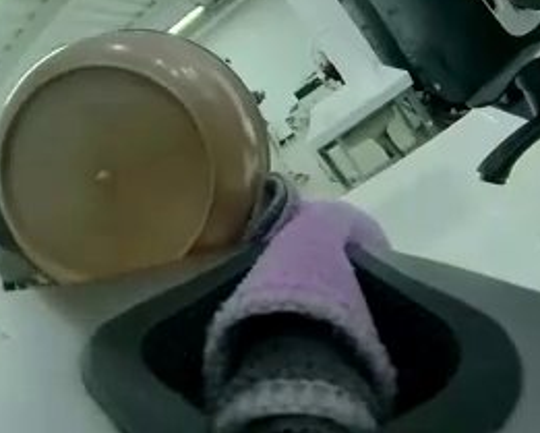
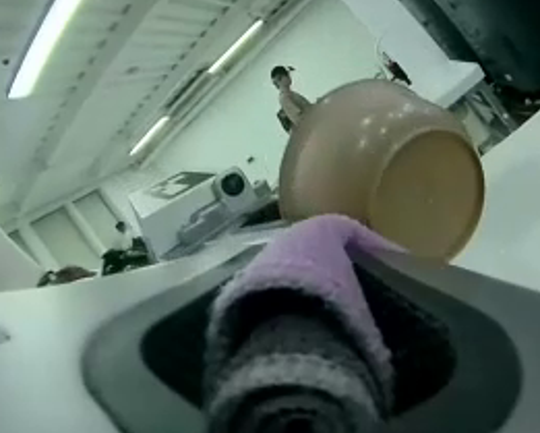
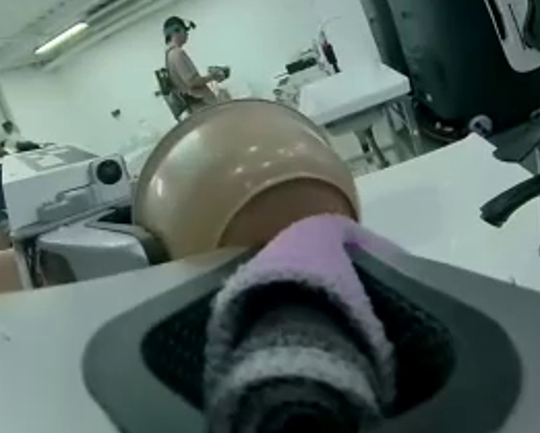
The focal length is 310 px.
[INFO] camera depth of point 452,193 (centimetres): 50
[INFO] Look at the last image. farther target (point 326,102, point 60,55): point 60,55
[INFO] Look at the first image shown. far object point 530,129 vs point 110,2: point 110,2
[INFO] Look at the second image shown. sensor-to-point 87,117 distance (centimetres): 390
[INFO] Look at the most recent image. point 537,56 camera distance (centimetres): 104
